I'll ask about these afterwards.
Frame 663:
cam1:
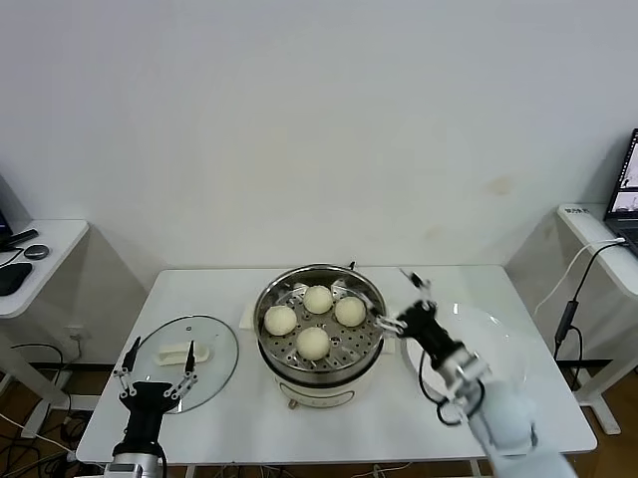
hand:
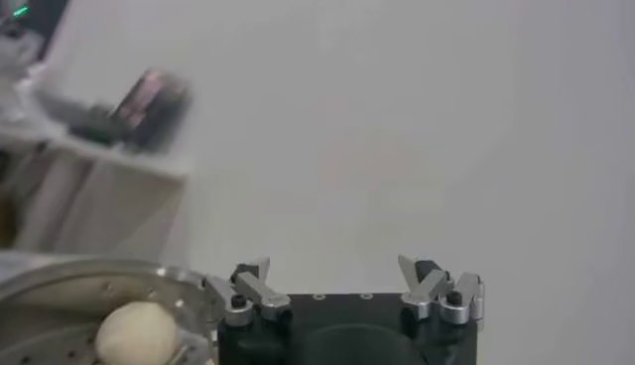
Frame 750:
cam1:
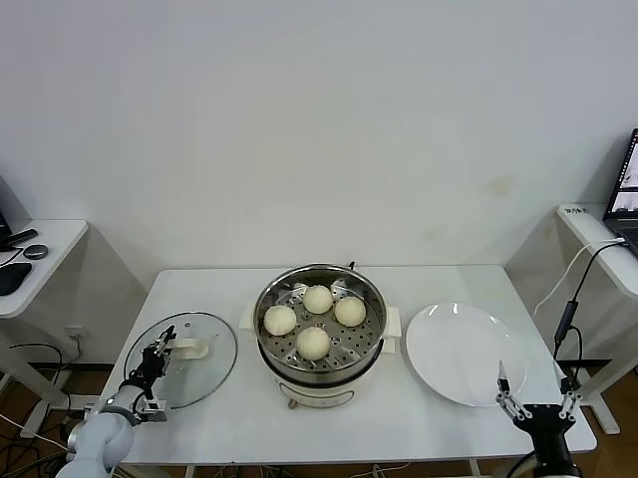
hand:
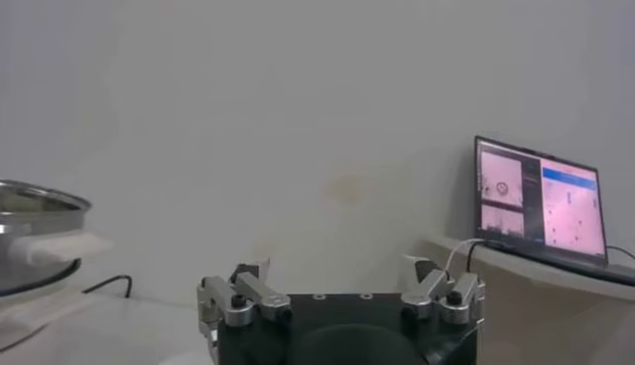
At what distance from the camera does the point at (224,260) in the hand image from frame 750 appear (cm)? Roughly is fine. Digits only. 70
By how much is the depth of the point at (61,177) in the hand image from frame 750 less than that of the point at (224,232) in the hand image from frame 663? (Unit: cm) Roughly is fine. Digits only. 18
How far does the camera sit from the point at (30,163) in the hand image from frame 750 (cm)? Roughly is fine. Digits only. 64
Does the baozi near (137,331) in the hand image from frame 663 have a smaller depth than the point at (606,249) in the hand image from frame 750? Yep.
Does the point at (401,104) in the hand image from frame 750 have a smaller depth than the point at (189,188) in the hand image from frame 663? Yep.
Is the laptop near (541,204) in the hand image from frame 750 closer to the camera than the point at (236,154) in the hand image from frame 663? Yep.
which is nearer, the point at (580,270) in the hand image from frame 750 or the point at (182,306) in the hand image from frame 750 point at (580,270) in the hand image from frame 750
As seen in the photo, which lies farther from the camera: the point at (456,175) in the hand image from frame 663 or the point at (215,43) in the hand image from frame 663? point at (215,43) in the hand image from frame 663
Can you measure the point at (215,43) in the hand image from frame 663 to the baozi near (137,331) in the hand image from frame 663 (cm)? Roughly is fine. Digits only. 104
